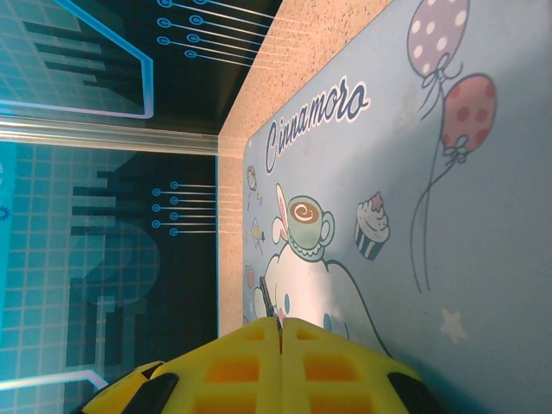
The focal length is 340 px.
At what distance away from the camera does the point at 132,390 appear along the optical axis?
225 millimetres

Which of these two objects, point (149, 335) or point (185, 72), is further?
point (149, 335)

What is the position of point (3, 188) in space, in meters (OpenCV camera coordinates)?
(-0.555, -0.045, 0.679)

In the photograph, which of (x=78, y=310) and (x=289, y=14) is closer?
(x=289, y=14)

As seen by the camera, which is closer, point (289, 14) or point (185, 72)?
point (289, 14)

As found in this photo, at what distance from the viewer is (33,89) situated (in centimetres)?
58.2

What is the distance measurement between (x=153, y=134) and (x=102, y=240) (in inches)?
10.14

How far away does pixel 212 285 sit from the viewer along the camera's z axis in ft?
2.58

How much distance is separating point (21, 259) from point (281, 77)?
0.65 m

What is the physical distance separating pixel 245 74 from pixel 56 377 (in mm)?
681

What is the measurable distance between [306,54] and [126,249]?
604 millimetres

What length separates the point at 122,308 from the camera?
71.7cm

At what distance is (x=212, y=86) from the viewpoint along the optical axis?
1.940ft

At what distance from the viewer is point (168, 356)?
73.2 centimetres

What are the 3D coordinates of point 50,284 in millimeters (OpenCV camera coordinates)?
(-461, 150, 680)

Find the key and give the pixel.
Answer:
[272,309]

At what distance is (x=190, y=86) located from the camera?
1.936ft

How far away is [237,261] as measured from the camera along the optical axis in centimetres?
54.9
